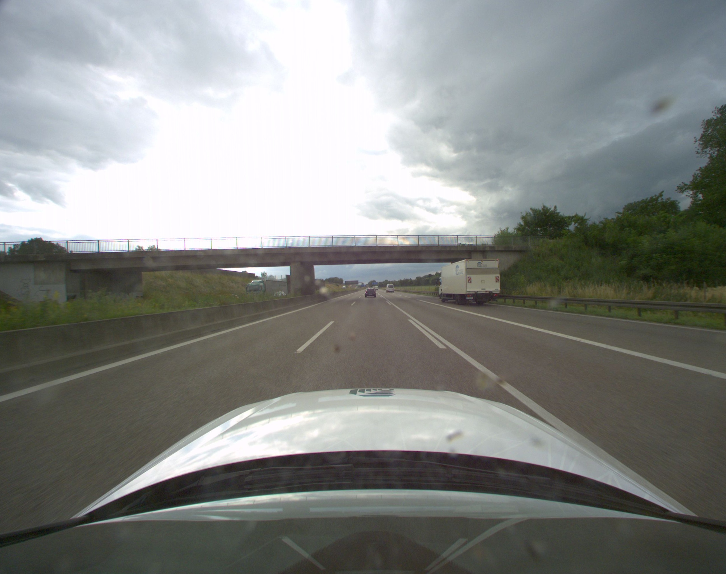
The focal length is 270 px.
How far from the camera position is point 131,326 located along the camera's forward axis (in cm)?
699

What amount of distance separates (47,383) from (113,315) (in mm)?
2567

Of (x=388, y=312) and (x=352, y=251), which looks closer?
(x=388, y=312)

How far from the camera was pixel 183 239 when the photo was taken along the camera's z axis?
27.6m

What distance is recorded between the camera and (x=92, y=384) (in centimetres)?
456

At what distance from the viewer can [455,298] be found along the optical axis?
23.0 m

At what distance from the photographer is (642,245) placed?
25.1 m

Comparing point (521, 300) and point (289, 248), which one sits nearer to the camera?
point (521, 300)

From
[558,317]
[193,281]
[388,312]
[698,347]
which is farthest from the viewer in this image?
[193,281]

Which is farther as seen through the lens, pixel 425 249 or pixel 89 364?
pixel 425 249

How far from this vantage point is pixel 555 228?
5079 centimetres

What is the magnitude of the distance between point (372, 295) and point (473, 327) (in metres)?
32.5

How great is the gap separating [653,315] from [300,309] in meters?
20.3

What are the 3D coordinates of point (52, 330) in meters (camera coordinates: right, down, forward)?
(-6.12, 0.86, 5.27)

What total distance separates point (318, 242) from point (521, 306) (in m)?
20.6

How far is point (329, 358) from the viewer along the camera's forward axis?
5822mm

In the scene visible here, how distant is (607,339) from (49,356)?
1257cm

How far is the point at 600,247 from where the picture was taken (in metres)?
30.9

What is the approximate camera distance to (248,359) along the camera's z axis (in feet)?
19.8

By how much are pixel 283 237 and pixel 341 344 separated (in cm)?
2428

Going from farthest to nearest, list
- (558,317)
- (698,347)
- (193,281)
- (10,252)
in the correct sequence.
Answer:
(193,281), (10,252), (558,317), (698,347)

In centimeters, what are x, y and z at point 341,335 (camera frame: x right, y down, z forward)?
(-88, 159, 876)

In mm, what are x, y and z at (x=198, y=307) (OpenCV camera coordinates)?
(-6425, 821, 10279)
